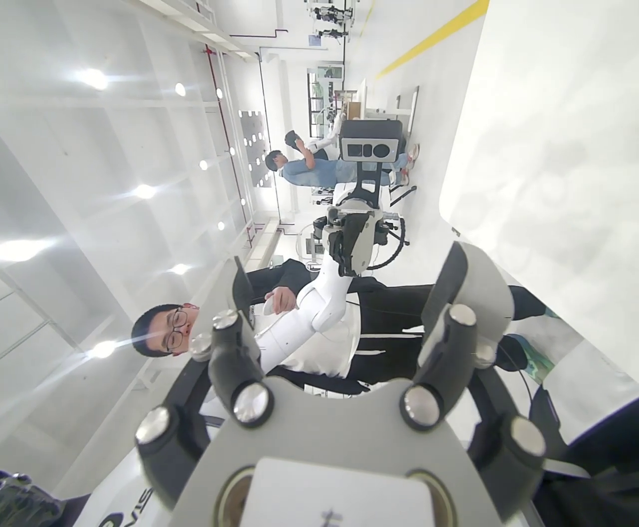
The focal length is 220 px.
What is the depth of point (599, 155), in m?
0.241
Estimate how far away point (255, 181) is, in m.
6.848
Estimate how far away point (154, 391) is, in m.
3.953
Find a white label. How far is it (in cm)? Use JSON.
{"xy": [289, 493], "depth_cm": 4.4}
